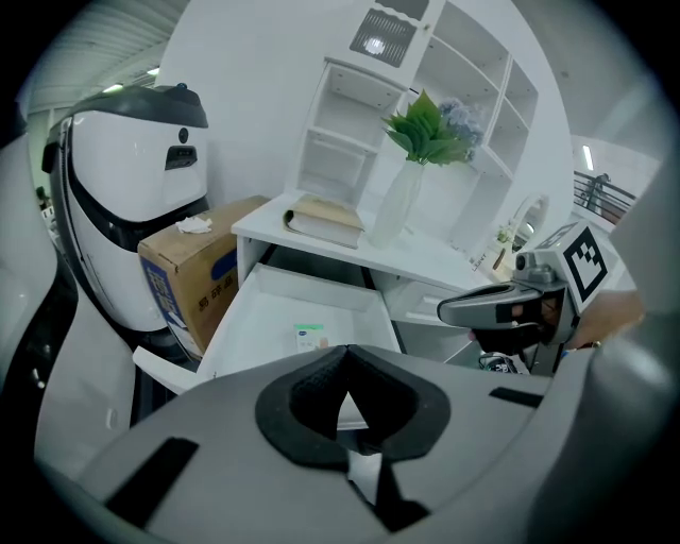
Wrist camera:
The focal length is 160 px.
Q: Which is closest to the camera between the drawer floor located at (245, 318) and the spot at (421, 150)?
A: the spot at (421, 150)
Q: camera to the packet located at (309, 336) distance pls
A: around 0.328 meters
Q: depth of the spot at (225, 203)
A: around 0.744 meters
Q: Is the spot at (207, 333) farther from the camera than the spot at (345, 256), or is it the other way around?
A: the spot at (207, 333)
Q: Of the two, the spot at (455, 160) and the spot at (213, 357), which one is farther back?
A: the spot at (455, 160)
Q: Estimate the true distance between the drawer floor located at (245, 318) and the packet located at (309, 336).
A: around 0.146 meters
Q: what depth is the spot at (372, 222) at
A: around 0.611 meters
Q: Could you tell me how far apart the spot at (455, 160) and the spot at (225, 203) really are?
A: around 1.021 meters
